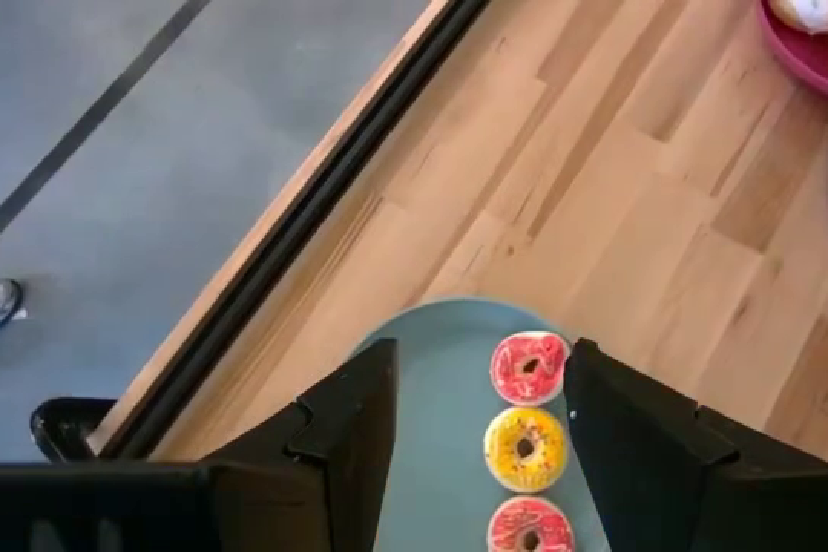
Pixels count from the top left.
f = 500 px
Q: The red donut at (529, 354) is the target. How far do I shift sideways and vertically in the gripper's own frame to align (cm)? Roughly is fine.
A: It's 4 centimetres right and 9 centimetres down in the gripper's frame.
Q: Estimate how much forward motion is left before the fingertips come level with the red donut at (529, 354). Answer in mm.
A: Looks like 172 millimetres.
